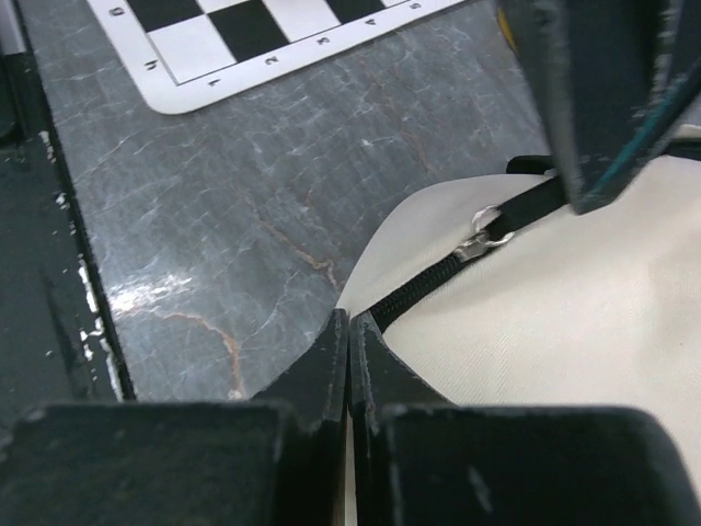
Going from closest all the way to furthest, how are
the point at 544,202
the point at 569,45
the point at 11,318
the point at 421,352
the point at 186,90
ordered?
the point at 569,45 → the point at 544,202 → the point at 421,352 → the point at 11,318 → the point at 186,90

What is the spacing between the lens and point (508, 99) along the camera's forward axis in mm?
321

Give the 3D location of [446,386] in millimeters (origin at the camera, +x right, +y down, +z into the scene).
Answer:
(39, 50, 191)

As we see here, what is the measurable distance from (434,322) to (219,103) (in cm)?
17.6

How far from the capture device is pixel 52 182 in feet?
0.782

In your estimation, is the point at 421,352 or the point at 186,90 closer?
the point at 421,352

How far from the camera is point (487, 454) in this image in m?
0.032

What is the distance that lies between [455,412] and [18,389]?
241 mm

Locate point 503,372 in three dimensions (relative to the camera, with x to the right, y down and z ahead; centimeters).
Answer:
(6.5, 4.6, 19.9)

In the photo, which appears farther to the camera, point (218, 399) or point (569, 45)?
point (218, 399)

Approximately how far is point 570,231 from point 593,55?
4.60 inches

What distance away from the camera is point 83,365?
0.222 metres

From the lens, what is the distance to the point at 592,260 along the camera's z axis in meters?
0.208

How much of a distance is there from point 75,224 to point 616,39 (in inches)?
9.42

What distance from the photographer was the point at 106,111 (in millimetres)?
254

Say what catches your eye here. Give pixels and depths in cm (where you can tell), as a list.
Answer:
- metal slider (485,229): 15.1 cm
- zipper (420,289)

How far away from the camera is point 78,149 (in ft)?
0.807

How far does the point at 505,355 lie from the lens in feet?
0.658
